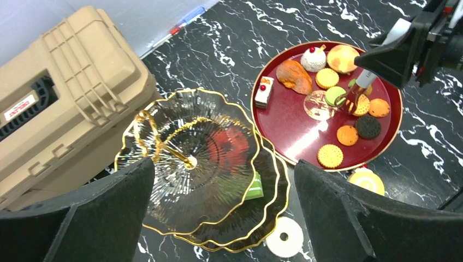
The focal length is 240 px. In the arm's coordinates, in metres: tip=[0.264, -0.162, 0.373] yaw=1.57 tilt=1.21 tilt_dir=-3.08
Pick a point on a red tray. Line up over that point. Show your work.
Red tray: at (298, 134)
Spot straight below the gripper: (241, 182)
Offset right in the image ≈ 0.098 m
Offset up in the image ≈ 0.132 m
Image right, in the arm's axes = (cos(yaw), sin(yaw)) = (cos(1.57), sin(1.57)) = (0.001, 1.000)
Image up, in the arm's axes = (-sin(yaw), cos(yaw)) = (-1.000, 0.001)
Move = offset right × image right + offset up × image up = 0.098 × (0.001, 1.000) + 0.132 × (-1.000, 0.001) = (-0.132, 0.098) m
Target = tip + move = (0.264, -0.162) + (-0.132, 0.098) = (0.132, -0.064) m
Distance to move = √((-0.132)² + 0.098²) = 0.164 m
Already lined up (within 0.02 m)? 0.164 ≥ 0.02, so no
